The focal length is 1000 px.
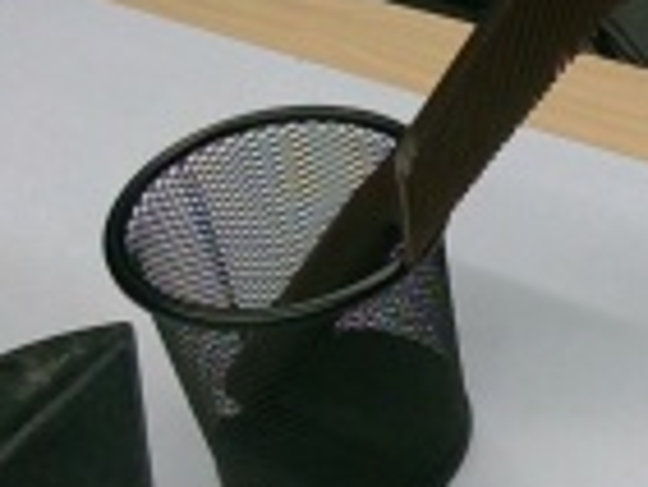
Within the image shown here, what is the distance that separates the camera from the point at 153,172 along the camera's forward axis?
0.958 ft

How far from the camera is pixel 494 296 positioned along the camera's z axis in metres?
0.367

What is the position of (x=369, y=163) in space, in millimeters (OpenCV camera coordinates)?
(15, -24, 301)

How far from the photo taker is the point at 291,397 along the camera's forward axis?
0.858ft

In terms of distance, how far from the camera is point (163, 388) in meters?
0.365

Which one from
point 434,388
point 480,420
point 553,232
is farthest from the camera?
point 553,232

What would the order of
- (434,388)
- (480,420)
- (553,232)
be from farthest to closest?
(553,232)
(480,420)
(434,388)

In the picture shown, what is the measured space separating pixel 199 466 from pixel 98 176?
0.579 feet

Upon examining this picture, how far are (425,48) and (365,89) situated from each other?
7.8 cm

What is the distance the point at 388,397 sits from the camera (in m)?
0.272

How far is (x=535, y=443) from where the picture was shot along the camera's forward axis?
1.028 ft

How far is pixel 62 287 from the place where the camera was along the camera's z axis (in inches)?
16.36

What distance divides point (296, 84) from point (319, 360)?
0.897 ft

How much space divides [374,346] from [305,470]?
50 millimetres

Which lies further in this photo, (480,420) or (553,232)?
(553,232)

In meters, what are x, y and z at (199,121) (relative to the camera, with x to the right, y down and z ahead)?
(-0.054, -0.056, 0.490)

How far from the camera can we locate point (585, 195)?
0.402 metres

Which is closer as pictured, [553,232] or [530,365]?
[530,365]

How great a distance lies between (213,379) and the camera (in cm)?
26.4

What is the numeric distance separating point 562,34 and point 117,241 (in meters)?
0.127

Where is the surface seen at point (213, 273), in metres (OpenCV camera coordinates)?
(-0.032, 0.009, 0.320)

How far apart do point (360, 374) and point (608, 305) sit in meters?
0.132
